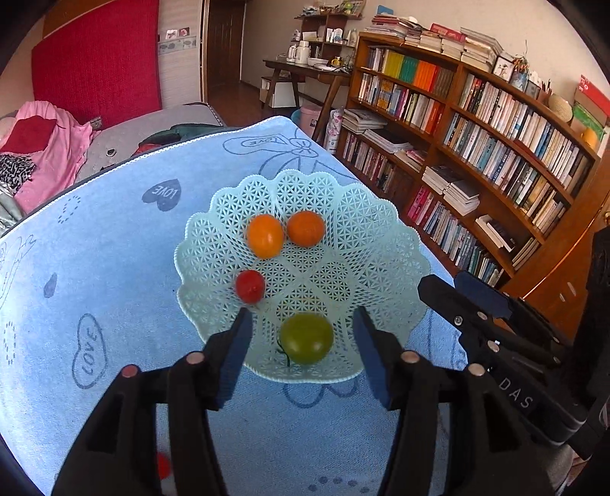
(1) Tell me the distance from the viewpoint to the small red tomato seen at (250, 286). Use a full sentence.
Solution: In this image, the depth of the small red tomato seen at (250, 286) is roughly 19.4 cm.
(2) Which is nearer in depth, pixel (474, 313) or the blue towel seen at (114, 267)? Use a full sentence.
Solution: Of the two, pixel (474, 313) and the blue towel seen at (114, 267), the one nearest the camera is pixel (474, 313).
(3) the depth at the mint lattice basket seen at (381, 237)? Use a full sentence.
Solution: The camera is separated from the mint lattice basket seen at (381, 237) by 23.7 cm.
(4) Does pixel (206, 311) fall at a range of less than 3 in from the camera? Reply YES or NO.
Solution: NO
